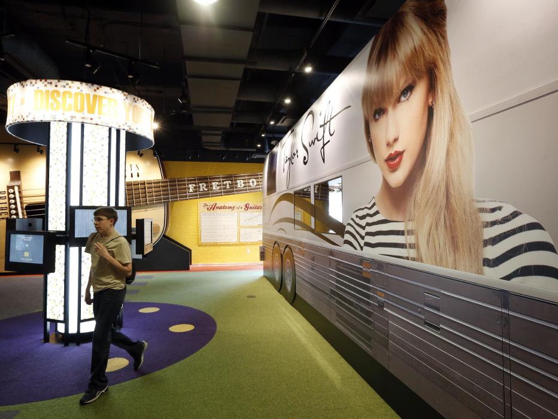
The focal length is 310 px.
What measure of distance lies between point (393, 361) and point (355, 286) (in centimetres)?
66

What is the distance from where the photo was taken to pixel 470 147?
1498 millimetres

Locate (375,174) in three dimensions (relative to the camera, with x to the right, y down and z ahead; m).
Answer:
(0.73, -0.27, 2.35)

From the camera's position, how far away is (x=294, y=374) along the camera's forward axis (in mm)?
2660

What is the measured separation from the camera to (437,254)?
5.58 ft

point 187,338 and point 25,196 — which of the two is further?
point 25,196

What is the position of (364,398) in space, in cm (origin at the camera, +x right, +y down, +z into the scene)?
(63, 140, 230)

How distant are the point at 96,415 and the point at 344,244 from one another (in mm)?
2290

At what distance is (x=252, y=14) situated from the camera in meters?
2.90

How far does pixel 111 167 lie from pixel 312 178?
2390mm

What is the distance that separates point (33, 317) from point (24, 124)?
264 centimetres

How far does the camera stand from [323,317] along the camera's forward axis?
3476 mm

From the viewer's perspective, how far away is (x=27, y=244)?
3.04m

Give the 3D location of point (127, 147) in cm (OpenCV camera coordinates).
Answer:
(-219, -90, 448)

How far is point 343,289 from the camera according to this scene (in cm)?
294

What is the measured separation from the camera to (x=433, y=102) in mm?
1750

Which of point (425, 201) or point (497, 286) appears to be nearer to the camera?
point (497, 286)

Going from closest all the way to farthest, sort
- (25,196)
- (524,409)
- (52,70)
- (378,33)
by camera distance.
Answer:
(524,409) → (378,33) → (52,70) → (25,196)

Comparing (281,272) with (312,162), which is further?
(281,272)

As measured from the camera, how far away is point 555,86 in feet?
3.69

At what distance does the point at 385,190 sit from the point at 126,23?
422 cm

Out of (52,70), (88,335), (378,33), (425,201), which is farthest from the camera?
(52,70)

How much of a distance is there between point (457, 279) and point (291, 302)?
3.39 metres
